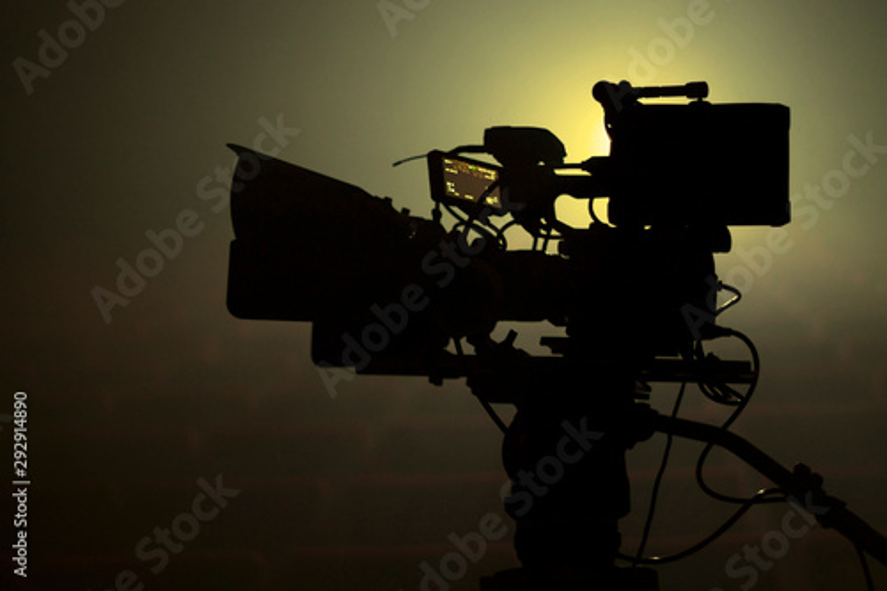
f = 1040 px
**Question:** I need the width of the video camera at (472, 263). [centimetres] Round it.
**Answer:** 26 centimetres

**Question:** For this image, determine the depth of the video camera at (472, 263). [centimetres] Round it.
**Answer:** 120 centimetres

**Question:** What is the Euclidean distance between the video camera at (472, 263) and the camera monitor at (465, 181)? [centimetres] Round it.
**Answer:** 17 centimetres

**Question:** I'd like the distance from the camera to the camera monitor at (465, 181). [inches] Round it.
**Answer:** 52 inches

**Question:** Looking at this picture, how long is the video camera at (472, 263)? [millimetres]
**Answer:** 649 millimetres

